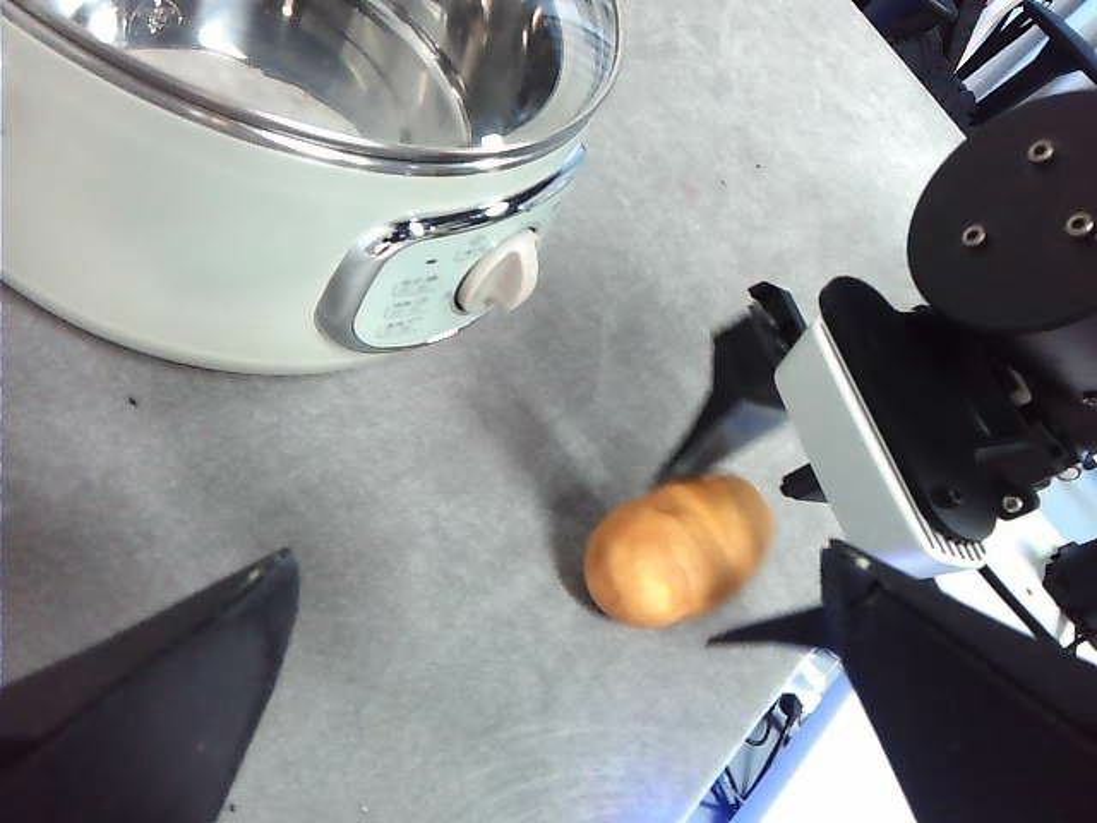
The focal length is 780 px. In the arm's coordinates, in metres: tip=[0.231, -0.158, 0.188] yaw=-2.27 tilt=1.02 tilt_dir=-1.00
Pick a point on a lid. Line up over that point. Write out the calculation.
Lid: pixel (424, 81)
Where the gripper would land: (329, 756)
Gap right in the picture ≈ -0.015 m, ignoring height (the point only appears right of the landing spot because of the viewpoint)
Gap up in the picture ≈ 0.297 m
Picture right, in the arm's axes = (cos(yaw), sin(yaw)) = (cos(-2.27), sin(-2.27)) = (-0.644, -0.765)
Picture up, in the arm's axes = (-sin(yaw), cos(yaw)) = (0.765, -0.644)
Move = gap right × picture right + gap up × picture up = -0.015 × (-0.644, -0.765) + 0.297 × (0.765, -0.644) = (0.237, -0.180) m
Goal = tip + move = (0.231, -0.158) + (0.237, -0.180) = (0.468, -0.338) m
Distance to move = √(0.237² + (-0.180)²) = 0.298 m
Already lined up (within 0.02 m)? 0.298 ≥ 0.02, so no
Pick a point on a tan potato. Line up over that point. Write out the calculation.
Tan potato: pixel (683, 544)
Where the gripper would land: (329, 756)
Gap right in the picture ≈ 0.125 m
Gap up in the picture ≈ 0.084 m
Picture right, in the arm's axes = (cos(yaw), sin(yaw)) = (cos(-2.27), sin(-2.27)) = (-0.644, -0.765)
Picture up, in the arm's axes = (-sin(yaw), cos(yaw)) = (0.765, -0.644)
Move = gap right × picture right + gap up × picture up = 0.125 × (-0.644, -0.765) + 0.084 × (0.765, -0.644) = (-0.016, -0.150) m
Goal = tip + move = (0.231, -0.158) + (-0.016, -0.150) = (0.215, -0.308) m
Distance to move = √((-0.016)² + (-0.150)²) = 0.151 m
Already lined up (within 0.02 m)? 0.151 ≥ 0.02, so no
